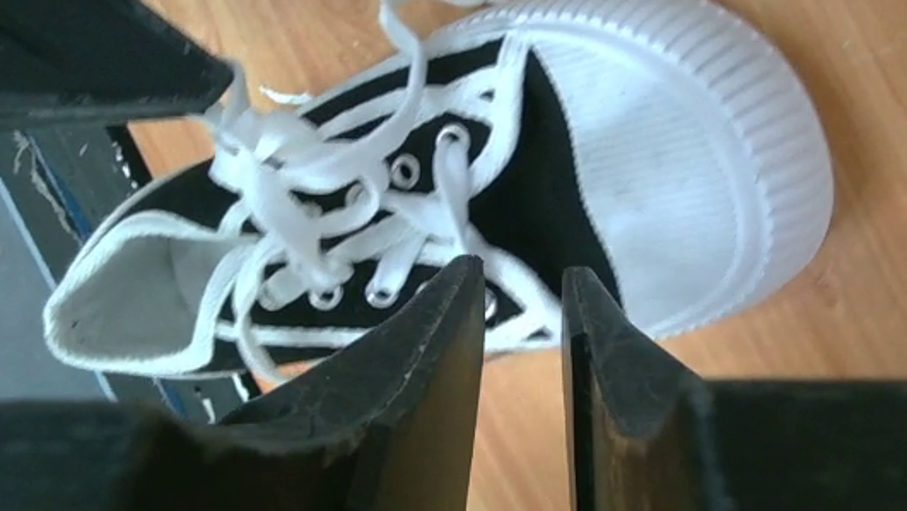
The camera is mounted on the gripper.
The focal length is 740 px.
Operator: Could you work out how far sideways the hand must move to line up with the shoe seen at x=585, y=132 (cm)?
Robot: 1.4 centimetres right, roughly.
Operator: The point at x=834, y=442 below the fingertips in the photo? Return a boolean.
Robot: True.
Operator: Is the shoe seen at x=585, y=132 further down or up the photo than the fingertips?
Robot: The shoe seen at x=585, y=132 is further up in the photo.
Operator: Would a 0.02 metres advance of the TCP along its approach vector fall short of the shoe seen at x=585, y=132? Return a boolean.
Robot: True
